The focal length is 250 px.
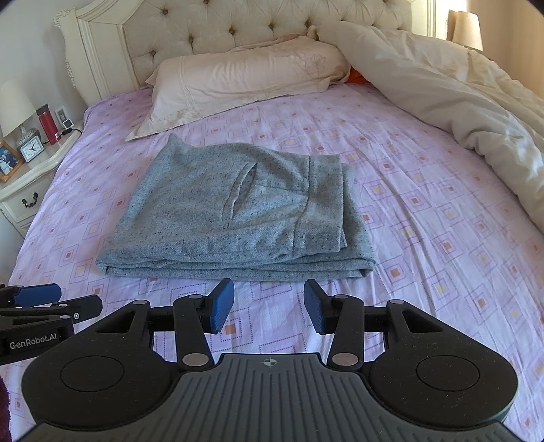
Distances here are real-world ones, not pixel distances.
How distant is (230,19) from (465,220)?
100.4 cm

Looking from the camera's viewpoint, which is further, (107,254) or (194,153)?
(194,153)

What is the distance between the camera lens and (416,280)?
0.732ft

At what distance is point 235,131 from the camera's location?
1.565 ft

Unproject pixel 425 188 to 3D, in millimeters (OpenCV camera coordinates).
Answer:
(228, -58, 316)

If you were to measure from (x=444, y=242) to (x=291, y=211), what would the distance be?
0.624ft

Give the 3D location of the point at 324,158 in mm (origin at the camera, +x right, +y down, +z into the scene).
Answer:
(71, -88, 311)

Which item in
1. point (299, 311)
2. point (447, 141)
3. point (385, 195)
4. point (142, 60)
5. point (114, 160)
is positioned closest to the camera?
point (299, 311)

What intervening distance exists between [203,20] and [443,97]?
0.864m

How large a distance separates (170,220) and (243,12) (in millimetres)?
936

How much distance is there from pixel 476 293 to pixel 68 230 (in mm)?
602

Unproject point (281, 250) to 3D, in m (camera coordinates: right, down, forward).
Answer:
(0.011, 0.019, 0.218)

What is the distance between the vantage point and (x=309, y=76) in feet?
2.044

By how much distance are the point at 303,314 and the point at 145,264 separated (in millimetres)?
167

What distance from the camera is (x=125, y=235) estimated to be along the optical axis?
26.3 centimetres

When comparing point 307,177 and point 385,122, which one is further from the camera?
point 385,122

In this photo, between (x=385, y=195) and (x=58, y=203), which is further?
(x=58, y=203)

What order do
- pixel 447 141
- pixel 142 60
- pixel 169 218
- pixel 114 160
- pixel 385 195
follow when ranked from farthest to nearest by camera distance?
pixel 142 60 > pixel 114 160 > pixel 447 141 > pixel 385 195 > pixel 169 218

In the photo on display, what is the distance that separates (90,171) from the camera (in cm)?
47.8

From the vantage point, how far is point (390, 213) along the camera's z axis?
290mm

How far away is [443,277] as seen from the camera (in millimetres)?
218

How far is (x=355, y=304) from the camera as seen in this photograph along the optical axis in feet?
0.286

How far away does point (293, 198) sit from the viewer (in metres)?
0.277
